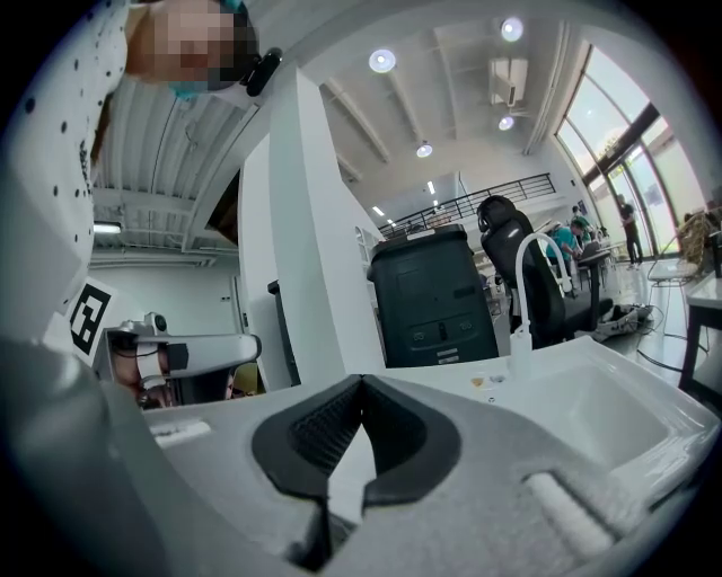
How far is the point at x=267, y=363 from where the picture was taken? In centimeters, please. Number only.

108.2

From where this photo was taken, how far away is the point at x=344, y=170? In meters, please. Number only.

5.112

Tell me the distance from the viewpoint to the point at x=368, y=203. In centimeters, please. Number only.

593.6

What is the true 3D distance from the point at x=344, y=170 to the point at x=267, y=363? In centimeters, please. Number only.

609.7

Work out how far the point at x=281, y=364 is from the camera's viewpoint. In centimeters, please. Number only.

114.1

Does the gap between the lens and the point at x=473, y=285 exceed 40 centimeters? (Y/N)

Y

